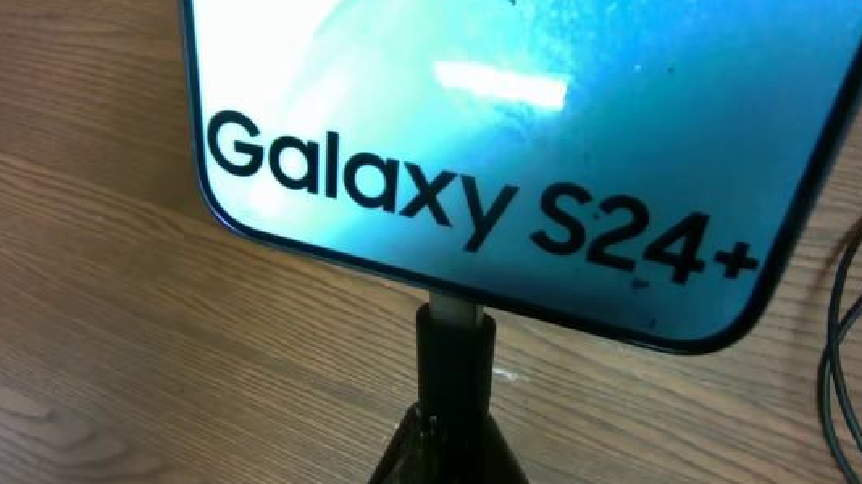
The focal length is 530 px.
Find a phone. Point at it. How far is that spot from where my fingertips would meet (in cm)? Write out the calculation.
Where the fingertips would meet: at (462, 438), depth ≈ 9.5 cm
Phone: at (530, 134), depth ≈ 5.6 cm
Forward = object depth - fingertip depth = 5.6 - 9.5 = -3.9 cm
Right of the fingertips ≈ 0.7 cm
Down from the fingertips ≈ -4.7 cm
Straight-line distance = √(forward² + right² + down²) = √((-3.9)² + 0.7² + (-4.7)²) = 6.1 cm
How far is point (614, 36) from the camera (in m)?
0.050
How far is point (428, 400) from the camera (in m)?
0.087
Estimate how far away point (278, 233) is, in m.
0.069
